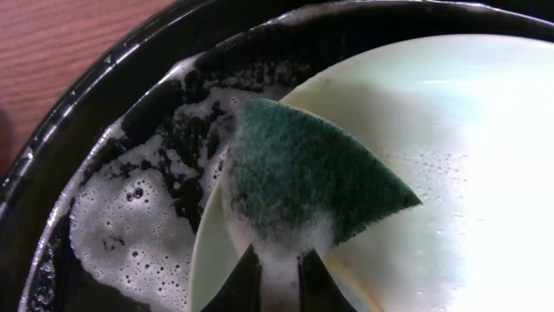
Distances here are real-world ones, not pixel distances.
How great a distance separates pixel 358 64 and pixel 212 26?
0.210 ft

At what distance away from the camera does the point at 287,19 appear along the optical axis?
0.118 m

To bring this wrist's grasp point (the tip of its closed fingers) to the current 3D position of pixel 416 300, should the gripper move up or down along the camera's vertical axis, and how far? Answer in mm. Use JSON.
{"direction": "down", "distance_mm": 21}

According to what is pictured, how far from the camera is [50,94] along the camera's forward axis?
0.495 feet

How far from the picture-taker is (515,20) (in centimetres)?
10.4

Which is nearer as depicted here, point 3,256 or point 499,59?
point 499,59

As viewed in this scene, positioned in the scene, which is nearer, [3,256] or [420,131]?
[420,131]

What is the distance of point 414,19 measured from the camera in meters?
0.110

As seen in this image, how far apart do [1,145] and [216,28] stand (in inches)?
5.40

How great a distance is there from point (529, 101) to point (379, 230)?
0.071m

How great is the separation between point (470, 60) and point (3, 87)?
230 mm

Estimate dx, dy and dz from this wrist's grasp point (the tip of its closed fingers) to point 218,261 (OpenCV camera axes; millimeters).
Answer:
(-22, 5, 9)

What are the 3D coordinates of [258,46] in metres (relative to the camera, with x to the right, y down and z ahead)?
(-0.009, -0.047, 0.120)

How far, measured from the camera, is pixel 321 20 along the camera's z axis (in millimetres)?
115

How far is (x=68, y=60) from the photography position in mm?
152

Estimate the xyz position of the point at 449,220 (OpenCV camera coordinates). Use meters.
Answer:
(0.065, 0.025, 0.107)

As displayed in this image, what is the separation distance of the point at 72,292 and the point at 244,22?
14.7 cm

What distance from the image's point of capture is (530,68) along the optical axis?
3.84 inches

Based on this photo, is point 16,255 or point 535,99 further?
point 16,255

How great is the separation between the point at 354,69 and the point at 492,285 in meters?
0.095

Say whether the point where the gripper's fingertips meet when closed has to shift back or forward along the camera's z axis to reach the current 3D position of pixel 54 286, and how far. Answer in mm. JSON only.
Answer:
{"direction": "forward", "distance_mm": 37}

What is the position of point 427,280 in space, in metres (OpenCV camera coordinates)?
(0.057, 0.047, 0.107)

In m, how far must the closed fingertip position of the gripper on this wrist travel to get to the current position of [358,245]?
0.035

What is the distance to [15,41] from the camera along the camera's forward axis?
159mm

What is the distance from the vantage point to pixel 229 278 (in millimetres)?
67
